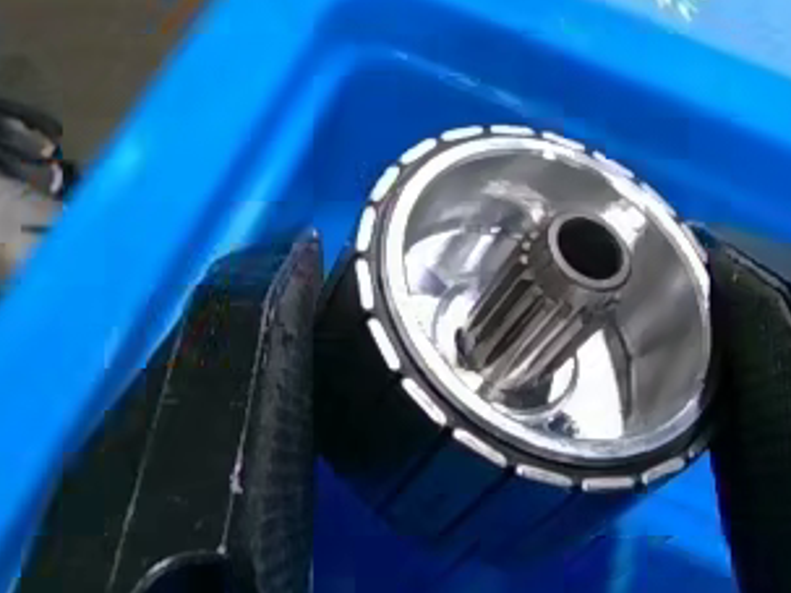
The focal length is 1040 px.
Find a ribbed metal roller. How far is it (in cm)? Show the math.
Location: (515, 314)
Edges: (507, 126), (519, 557)
Size in pixels = sqrt((519 - 507)**2 + (557 - 126)**2) = 431 px
Physical size ~ 3.7 cm
Distance from the camera = focal length * physical size / size in pixels = 1040 * 3.7 / 431 = 8.9 cm
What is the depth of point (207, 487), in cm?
6.3
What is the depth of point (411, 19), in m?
0.132
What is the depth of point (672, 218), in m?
0.091
